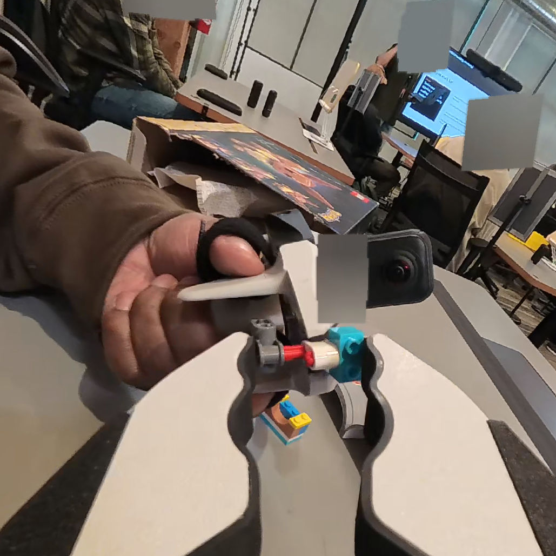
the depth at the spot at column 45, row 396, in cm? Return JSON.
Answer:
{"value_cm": 24.8}
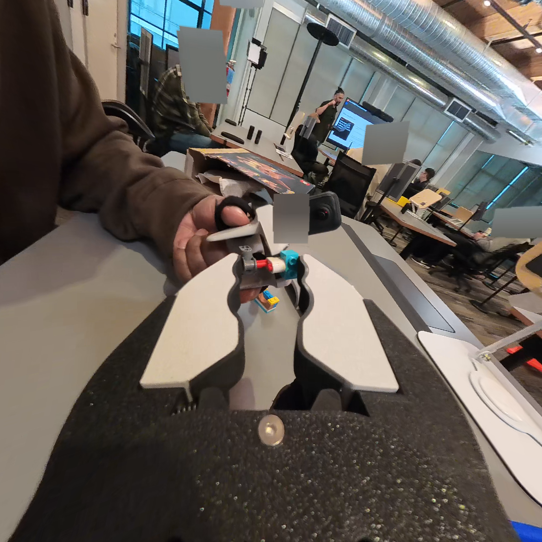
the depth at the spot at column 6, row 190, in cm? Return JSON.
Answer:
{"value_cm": 22.2}
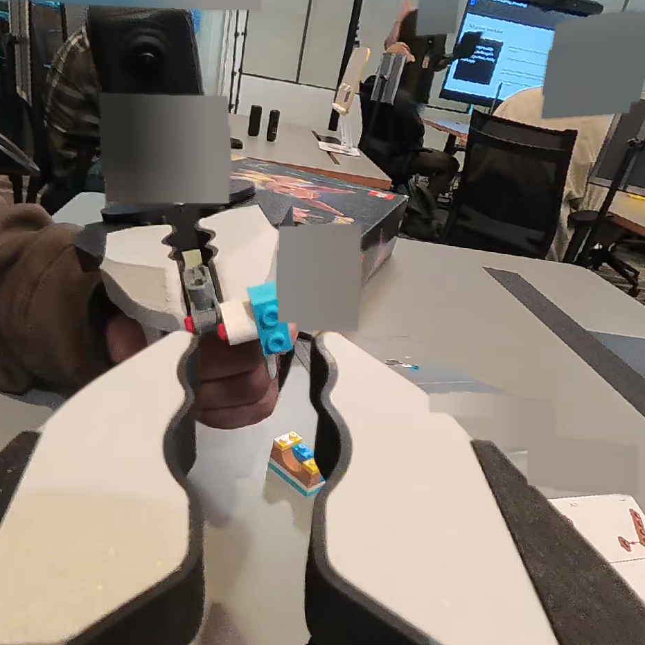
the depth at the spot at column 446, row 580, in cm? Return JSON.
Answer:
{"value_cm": 7.1}
